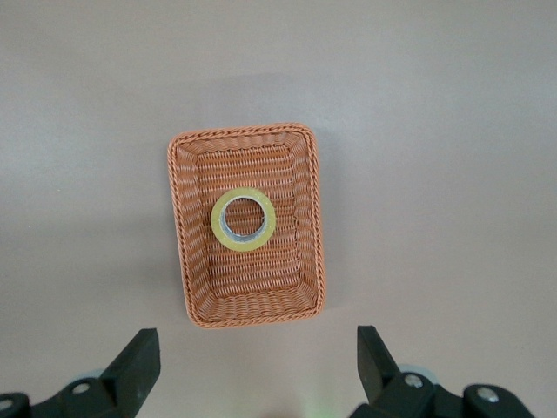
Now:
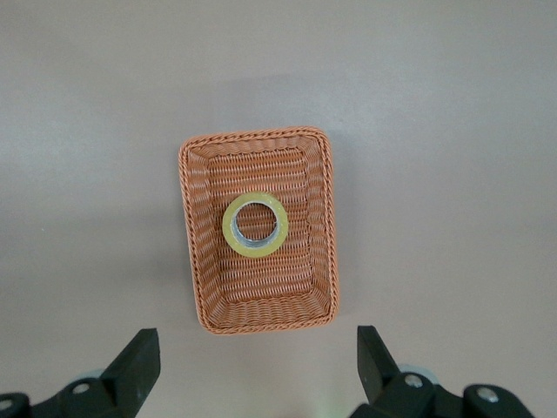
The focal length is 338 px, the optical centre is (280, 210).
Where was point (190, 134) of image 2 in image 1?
[179, 131]
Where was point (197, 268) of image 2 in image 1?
[186, 263]
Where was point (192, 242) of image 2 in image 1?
[181, 237]
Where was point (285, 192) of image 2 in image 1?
[272, 187]
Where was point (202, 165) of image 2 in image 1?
[191, 161]
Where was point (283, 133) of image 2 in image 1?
[270, 130]
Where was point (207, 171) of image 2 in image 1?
[196, 168]
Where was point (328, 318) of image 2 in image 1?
[315, 310]
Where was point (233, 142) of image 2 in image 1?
[221, 138]
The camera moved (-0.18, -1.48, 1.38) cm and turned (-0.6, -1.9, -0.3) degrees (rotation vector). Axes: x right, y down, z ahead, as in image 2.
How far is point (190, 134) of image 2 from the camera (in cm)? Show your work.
Match in image 1: (179, 131)
Lens distortion: small
With the camera's turn undone = (179, 131) rotated by (0.6, 1.9, 0.3) degrees = (191, 128)
Shift in y = 128 - 134 = -6 px, too small to triangulate
Depth by eye ≈ 59.1 cm
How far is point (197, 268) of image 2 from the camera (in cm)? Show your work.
Match in image 1: (186, 263)
Lens distortion: small
With the camera's turn undone = (186, 263) rotated by (0.6, 1.9, 0.3) degrees = (198, 258)
Shift in y = 258 - 268 = -10 px
Pixels from centre = 258 - 210 = 48 px
Depth = (focal length × move down - pixels from centre × move ahead) / shift = (338 × (-1.48) - 48 × 1.38) / (-10) = (-500.24 - 66.24) / (-10) = -566.48 / (-10) = 56.6 cm
